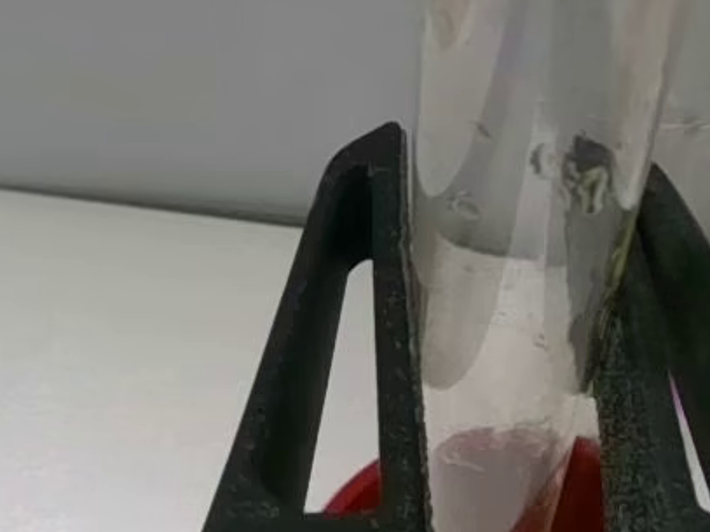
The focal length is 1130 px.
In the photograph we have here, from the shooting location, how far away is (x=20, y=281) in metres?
0.386

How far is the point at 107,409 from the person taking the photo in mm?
354

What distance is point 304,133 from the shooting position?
0.341 metres

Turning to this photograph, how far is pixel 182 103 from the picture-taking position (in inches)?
13.50

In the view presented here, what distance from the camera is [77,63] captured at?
0.337 metres

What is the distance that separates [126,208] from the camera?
0.398 m

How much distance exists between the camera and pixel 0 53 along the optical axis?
0.340 metres

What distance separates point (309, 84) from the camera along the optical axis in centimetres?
32.1

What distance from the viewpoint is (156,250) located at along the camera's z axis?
0.385 m
